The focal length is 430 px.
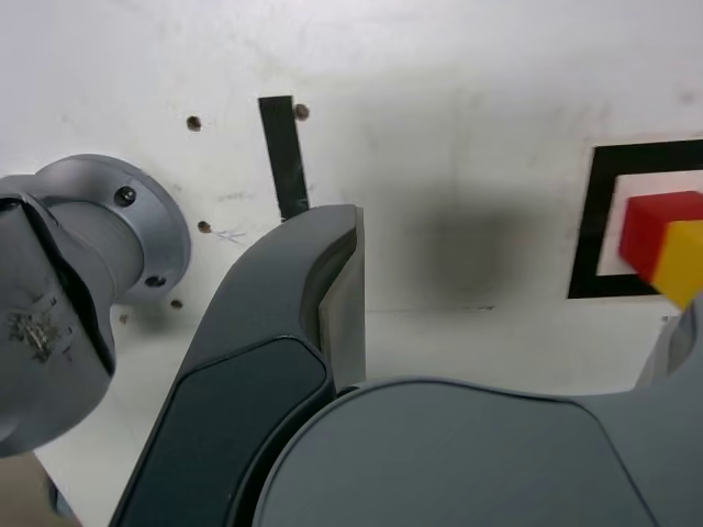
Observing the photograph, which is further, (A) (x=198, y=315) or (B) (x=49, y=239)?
(A) (x=198, y=315)

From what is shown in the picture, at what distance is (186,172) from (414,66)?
0.15 m

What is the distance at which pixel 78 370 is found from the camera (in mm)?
207

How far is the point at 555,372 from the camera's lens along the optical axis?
0.33 meters

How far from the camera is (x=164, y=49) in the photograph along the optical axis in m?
0.23

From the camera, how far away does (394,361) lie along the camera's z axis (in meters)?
0.33

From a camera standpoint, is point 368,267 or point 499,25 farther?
point 368,267

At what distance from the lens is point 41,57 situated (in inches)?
9.30

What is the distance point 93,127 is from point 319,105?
5.35 inches

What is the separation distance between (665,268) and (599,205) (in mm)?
53

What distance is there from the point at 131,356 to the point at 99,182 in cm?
14.8

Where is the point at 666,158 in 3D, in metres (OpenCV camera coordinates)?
(0.186, -0.062, 0.248)

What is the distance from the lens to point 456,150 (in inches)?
9.92

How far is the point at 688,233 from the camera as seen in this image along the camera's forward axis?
0.22 m

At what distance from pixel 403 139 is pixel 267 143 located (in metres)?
0.08

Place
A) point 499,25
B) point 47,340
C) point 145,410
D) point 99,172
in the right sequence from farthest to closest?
1. point 145,410
2. point 99,172
3. point 499,25
4. point 47,340

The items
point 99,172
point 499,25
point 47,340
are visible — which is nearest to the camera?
point 47,340

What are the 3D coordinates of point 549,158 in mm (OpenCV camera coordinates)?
(119, -62, 252)

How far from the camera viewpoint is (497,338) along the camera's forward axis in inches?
12.50

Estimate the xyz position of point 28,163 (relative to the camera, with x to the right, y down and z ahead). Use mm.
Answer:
(-201, -63, 266)

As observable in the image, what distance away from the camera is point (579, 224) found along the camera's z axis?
0.27 meters

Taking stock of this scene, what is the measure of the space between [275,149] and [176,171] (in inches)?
2.53

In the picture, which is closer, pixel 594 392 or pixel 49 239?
pixel 49 239
